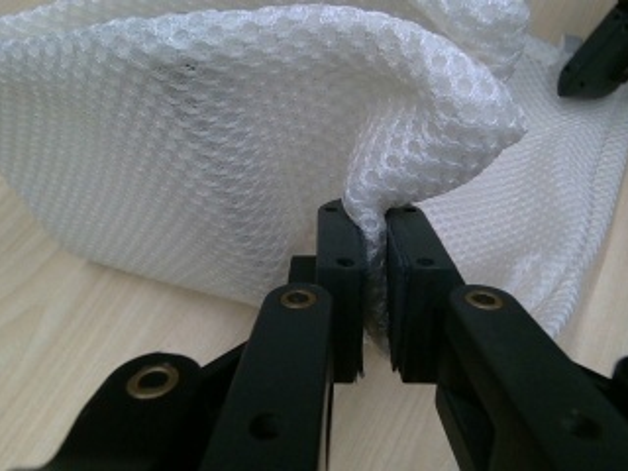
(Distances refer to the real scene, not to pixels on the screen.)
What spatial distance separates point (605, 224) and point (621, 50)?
7.5cm

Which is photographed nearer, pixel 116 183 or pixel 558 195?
pixel 116 183

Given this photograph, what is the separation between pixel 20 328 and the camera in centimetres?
19.0

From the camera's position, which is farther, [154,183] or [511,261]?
[511,261]

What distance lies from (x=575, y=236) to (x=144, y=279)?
19.1 cm

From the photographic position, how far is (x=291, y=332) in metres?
0.066

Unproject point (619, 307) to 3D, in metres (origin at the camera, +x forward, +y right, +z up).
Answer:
(0.171, 0.129, -0.030)

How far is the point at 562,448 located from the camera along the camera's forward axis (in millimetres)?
44

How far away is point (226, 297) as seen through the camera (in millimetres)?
174

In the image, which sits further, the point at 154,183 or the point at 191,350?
the point at 191,350

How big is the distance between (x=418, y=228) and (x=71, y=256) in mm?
174

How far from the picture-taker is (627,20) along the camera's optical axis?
16.7 centimetres

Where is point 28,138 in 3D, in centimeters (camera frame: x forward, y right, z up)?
(13.0, -8.4, 2.9)

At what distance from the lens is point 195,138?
108 millimetres

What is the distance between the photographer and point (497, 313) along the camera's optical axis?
68 mm

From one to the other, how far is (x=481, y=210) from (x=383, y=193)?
10.5 centimetres

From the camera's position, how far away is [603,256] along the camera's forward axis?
0.181 m
